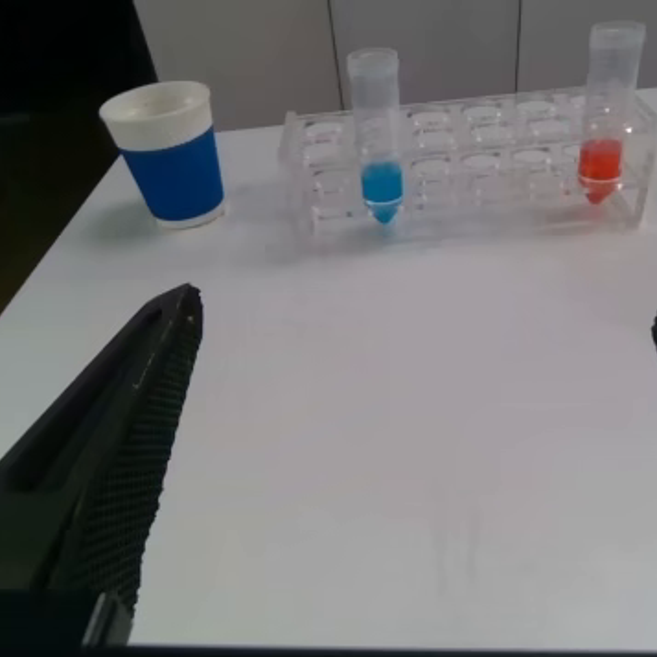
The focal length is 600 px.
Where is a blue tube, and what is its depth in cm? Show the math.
Location: (381, 157)
Edge pixels: (372, 48), (381, 223)
Span in pixels = sqrt((381 - 372)**2 + (223 - 48)**2) = 175 px
Physical span ~ 10.8 cm
Depth = focal length * physical span / span in pixels = 600 * 10.8 / 175 = 37.0 cm
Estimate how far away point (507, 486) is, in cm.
26.1
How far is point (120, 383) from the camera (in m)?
0.089
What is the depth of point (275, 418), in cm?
30.5
